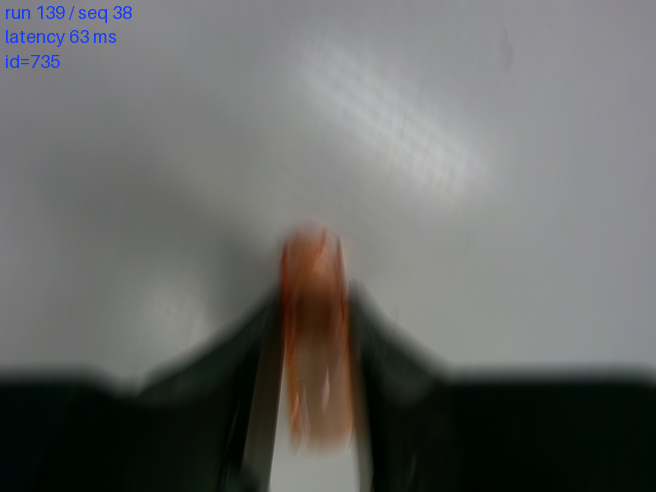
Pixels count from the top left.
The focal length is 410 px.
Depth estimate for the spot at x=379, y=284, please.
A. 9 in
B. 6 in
B. 6 in
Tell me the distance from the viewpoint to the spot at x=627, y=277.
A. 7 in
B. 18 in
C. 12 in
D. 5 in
A. 7 in
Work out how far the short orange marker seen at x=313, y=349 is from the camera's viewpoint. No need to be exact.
6 in
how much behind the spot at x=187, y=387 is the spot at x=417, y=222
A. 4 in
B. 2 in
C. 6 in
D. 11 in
A. 4 in
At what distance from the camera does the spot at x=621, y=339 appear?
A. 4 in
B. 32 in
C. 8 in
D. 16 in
C. 8 in
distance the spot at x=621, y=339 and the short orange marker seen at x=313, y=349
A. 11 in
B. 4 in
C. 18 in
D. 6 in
D. 6 in
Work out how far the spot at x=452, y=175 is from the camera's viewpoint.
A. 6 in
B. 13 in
A. 6 in
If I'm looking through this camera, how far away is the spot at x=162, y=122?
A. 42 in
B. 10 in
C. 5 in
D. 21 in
C. 5 in
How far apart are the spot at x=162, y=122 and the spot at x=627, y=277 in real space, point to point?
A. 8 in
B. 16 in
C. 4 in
A. 8 in
